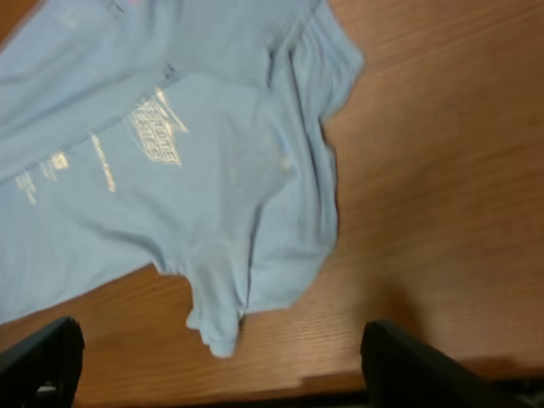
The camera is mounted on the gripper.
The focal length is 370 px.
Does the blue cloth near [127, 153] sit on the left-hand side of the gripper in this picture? Yes
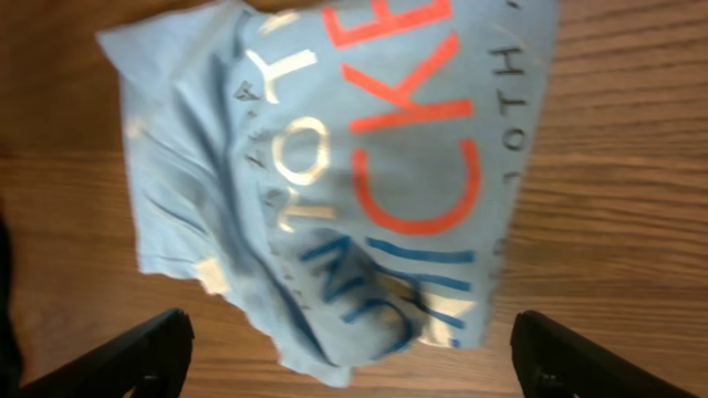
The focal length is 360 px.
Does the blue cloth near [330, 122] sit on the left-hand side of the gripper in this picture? Yes
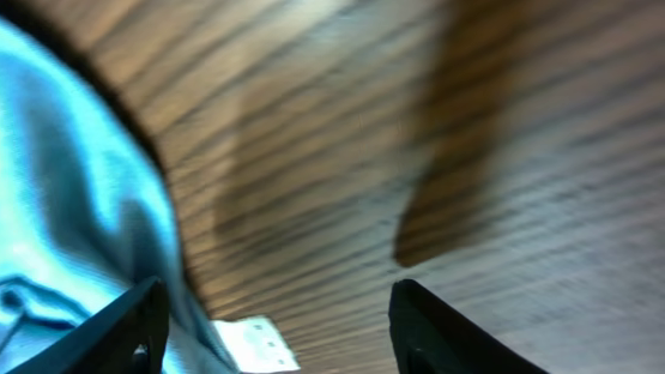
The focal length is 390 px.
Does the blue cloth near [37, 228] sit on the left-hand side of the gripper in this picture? Yes
